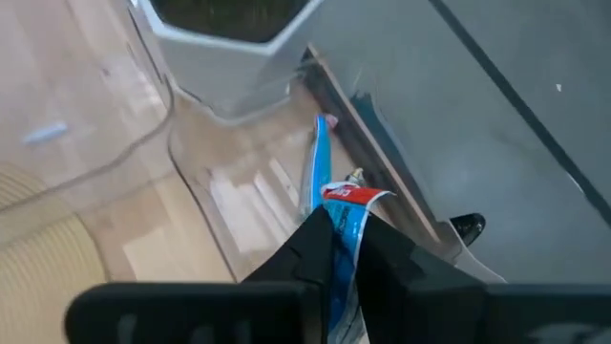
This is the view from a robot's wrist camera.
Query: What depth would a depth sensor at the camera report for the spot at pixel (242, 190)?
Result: It's roughly 31.1 centimeters from the lens.
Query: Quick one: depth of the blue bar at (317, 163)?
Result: I'd estimate 29.5 centimeters.
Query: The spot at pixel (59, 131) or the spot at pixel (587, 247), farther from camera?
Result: My answer is the spot at pixel (587, 247).
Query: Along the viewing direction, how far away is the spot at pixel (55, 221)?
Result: I'd estimate 27.3 centimeters.
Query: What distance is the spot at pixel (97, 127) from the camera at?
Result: Close to 30.5 centimeters.
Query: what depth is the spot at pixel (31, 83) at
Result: 30.7 centimeters or so.
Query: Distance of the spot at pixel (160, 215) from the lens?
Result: Maybe 29.1 centimeters.
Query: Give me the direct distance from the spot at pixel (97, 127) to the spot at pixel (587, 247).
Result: They're about 141.6 centimeters apart.
